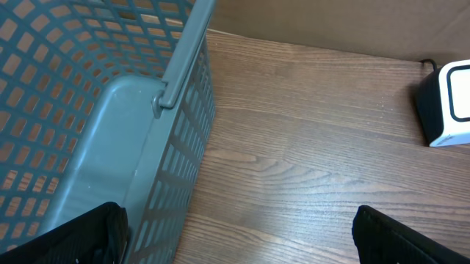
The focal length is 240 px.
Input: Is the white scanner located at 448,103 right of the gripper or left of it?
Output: right
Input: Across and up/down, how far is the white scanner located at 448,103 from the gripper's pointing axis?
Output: right: 12.8 inches; down: 1.8 inches
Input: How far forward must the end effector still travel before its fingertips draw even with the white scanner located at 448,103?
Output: roughly 10.7 inches
